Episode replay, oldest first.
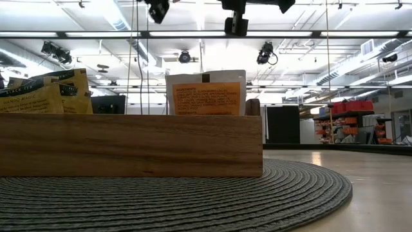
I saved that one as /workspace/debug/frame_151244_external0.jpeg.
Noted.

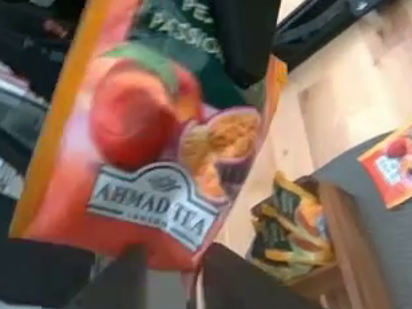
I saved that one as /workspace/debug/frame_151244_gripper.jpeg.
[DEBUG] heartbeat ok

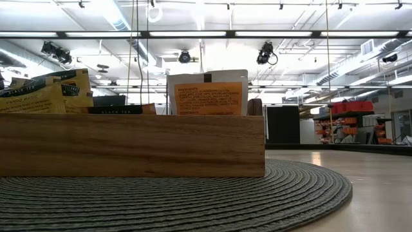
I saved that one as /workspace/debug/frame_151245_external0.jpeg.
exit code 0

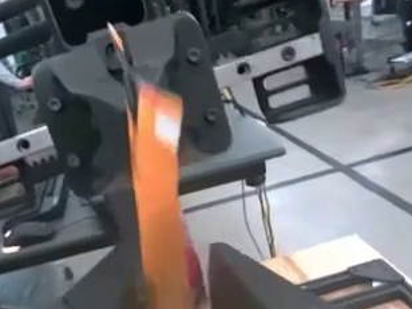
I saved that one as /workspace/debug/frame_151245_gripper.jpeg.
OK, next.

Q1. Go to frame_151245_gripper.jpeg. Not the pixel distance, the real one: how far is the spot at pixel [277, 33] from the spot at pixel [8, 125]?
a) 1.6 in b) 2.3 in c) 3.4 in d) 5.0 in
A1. d

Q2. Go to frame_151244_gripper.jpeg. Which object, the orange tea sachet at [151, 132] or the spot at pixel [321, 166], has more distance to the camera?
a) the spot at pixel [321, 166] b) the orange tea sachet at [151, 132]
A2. a

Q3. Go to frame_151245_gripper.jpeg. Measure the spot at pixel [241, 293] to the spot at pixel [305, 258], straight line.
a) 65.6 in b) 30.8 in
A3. b

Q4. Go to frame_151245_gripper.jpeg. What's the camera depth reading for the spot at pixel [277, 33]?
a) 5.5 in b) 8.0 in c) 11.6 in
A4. b

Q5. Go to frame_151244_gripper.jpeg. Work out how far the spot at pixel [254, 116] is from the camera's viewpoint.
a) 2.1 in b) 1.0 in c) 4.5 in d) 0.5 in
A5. c

